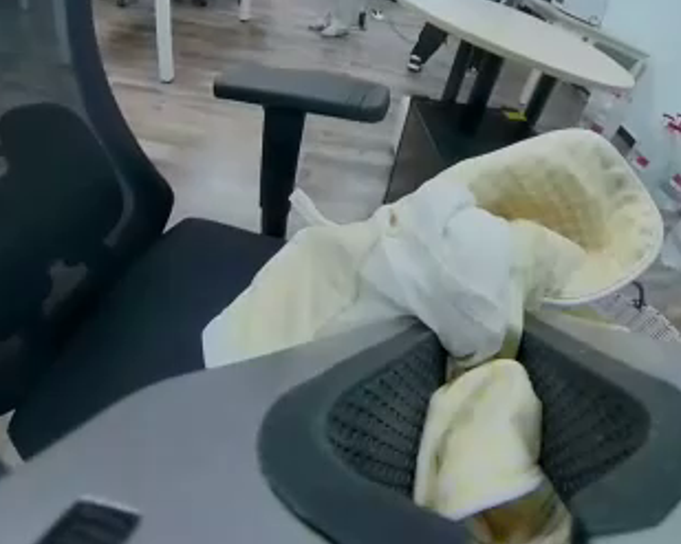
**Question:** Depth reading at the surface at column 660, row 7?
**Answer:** 1.45 m

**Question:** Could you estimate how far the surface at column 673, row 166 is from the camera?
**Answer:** 1.52 m

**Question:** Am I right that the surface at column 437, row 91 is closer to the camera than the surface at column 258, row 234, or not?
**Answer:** No

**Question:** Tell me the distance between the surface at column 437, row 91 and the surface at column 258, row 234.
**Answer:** 2.27 m

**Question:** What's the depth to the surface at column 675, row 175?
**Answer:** 1.53 m

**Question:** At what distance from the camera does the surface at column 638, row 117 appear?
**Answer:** 2.07 m

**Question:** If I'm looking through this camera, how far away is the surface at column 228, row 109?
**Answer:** 1.87 m

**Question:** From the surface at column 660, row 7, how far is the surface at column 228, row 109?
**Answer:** 3.97 m

